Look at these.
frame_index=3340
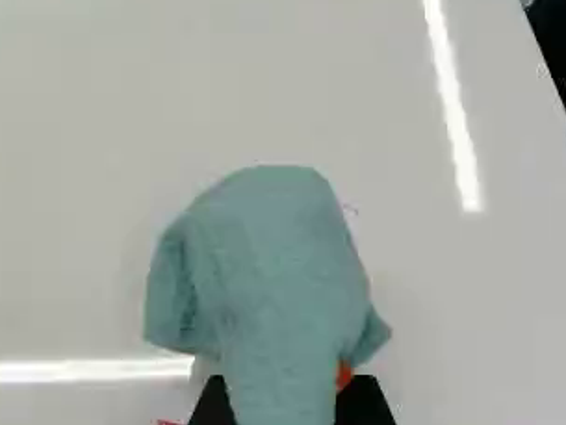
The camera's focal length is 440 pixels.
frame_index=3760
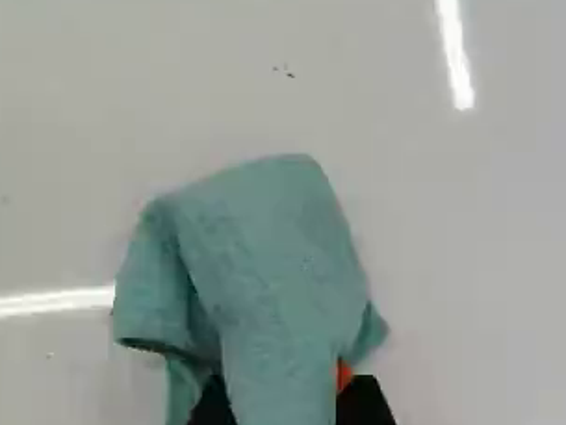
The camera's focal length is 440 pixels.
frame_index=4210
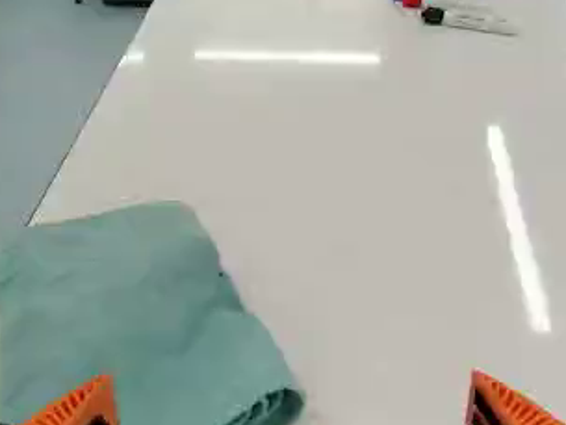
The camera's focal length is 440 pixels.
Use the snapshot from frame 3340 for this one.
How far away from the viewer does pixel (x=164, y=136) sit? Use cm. Roughly 34.1 centimetres.
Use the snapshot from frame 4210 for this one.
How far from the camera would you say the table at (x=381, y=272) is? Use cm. It's roughly 32.4 centimetres from the lens.
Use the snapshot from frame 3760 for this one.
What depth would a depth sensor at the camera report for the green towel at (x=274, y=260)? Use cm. Close to 17.2 centimetres.
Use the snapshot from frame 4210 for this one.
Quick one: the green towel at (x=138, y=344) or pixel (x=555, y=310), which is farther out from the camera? Pixel (x=555, y=310) is further.
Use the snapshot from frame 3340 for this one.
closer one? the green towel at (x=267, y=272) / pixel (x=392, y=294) It's the green towel at (x=267, y=272).
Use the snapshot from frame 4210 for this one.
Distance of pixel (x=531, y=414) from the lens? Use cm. The camera is 13.5 centimetres from pixel (x=531, y=414).
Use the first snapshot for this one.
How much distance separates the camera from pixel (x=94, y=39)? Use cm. Roughly 39.3 centimetres.
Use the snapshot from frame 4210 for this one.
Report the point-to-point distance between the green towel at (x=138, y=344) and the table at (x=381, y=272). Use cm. approx 17.6 centimetres
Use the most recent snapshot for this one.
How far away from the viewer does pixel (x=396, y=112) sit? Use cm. About 47.7 centimetres.
